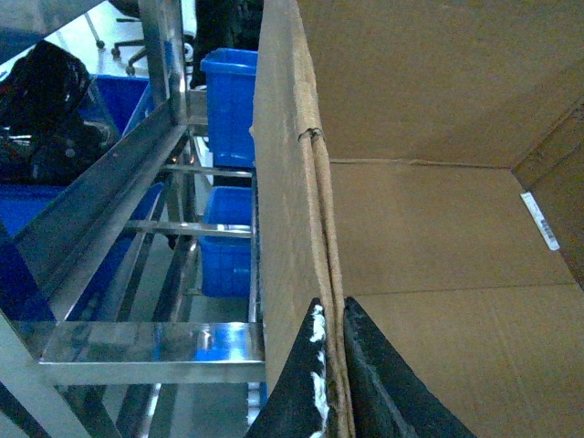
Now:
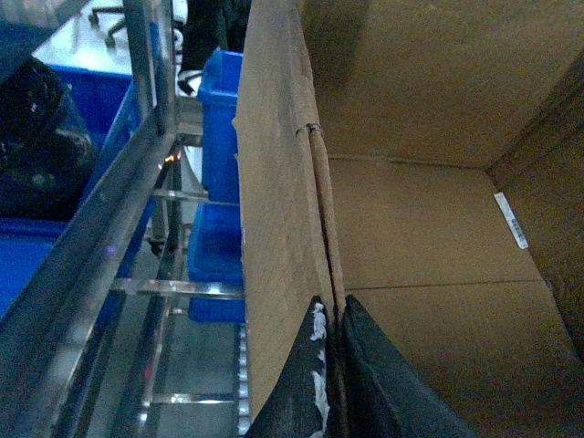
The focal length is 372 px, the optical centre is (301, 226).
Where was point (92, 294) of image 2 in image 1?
[114, 223]
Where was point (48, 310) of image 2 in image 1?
[79, 225]
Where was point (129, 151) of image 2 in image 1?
[145, 128]
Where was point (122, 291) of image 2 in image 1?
[139, 226]
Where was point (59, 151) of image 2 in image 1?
[87, 132]
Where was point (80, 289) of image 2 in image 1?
[104, 220]
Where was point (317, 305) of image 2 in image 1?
on the gripper
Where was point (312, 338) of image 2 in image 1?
on the gripper
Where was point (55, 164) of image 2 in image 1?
[83, 142]
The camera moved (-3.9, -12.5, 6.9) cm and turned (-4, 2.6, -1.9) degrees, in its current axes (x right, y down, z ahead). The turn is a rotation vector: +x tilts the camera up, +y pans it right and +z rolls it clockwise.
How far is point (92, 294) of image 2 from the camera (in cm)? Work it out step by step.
In image 1: (114, 223)
Lens distortion: small
Corrected for the turn = (114, 223) rotated by (4, -2.6, 1.9) degrees = (92, 190)
Shift in y = 190 - 294 = -104 px
Pixels from centre = 190 - 226 = -36 px
Depth = (focal length × move down - pixels from centre × move ahead) / shift = (372 × (-12.5) - (-36) × 6.9) / (-104) = (-4650 - (-248.4)) / (-104) = -4401.6 / (-104) = 42.3 cm
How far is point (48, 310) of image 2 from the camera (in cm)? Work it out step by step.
In image 1: (79, 225)
Lens distortion: small
Corrected for the turn = (79, 225) rotated by (4, -2.6, 1.9) degrees = (55, 191)
Shift in y = 191 - 310 = -119 px
Pixels from centre = 191 - 226 = -35 px
Depth = (focal length × move down - pixels from centre × move ahead) / shift = (372 × (-12.5) - (-35) × 6.9) / (-119) = (-4650 - (-241.5)) / (-119) = -4408.5 / (-119) = 37.0 cm
